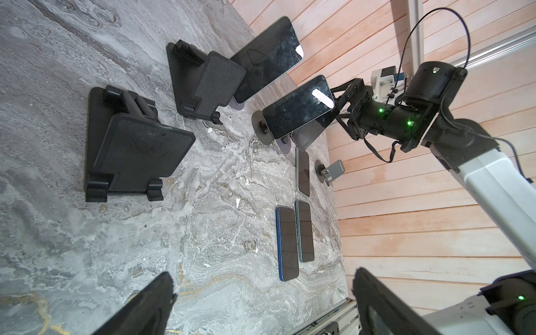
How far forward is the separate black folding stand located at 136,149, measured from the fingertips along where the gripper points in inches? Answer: 3.9
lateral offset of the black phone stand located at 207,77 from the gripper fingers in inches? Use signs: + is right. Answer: -2.9
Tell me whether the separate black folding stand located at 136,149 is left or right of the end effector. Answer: left
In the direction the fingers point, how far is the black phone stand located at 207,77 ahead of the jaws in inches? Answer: 9.0
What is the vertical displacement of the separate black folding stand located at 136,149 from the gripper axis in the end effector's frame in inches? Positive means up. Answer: +1.2
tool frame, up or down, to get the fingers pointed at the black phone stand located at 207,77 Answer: up
